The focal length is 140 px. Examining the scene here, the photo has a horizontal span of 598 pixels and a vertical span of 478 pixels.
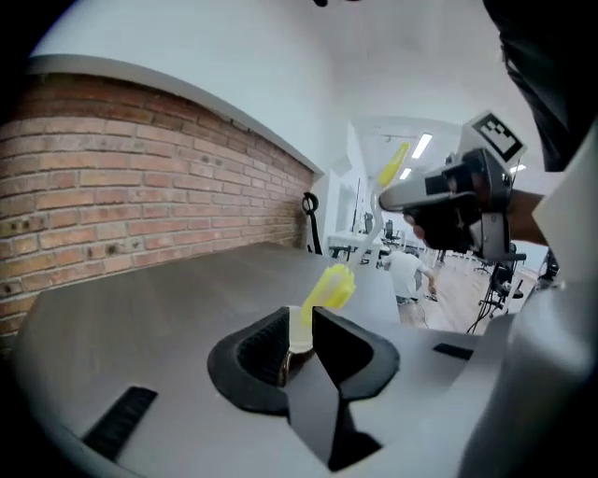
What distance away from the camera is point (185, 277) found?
0.39 m

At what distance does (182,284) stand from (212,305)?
0.510ft

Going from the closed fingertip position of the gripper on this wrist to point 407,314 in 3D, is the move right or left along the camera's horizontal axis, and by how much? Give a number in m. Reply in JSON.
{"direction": "right", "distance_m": 1.348}

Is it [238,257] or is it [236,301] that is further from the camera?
[238,257]

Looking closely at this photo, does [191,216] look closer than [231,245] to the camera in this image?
Yes

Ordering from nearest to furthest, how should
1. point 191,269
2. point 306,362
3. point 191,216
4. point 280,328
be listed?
point 280,328
point 306,362
point 191,269
point 191,216

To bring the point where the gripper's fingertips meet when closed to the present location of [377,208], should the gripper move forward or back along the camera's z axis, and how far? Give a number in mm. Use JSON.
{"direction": "forward", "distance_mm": 47}

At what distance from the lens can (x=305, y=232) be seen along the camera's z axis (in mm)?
1522

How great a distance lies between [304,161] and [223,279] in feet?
3.56

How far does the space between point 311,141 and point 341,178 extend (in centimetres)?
84.6

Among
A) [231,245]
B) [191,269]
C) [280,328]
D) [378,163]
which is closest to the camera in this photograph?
[280,328]

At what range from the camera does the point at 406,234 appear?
4612mm

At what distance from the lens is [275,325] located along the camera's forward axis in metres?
0.08

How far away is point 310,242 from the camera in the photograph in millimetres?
1489

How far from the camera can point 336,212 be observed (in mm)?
1773

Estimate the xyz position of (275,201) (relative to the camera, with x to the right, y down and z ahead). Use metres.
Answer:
(-0.180, -0.276, 1.014)

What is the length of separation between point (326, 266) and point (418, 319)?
5.506 ft

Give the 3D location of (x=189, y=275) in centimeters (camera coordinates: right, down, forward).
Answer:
(-37.8, 12.9, 40.4)

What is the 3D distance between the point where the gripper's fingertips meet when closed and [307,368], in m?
0.17

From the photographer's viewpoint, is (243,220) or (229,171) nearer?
(229,171)

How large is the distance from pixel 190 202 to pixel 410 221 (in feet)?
2.37

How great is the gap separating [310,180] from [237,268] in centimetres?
122.9

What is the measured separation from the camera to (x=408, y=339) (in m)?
0.23

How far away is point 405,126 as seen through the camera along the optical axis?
44.52 inches

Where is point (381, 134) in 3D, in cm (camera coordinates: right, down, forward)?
(190.2, -240.6, 256.0)

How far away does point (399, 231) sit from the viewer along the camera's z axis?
472.7cm

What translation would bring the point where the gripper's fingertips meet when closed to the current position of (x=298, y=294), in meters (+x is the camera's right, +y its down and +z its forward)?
(-0.011, 0.116, 0.296)
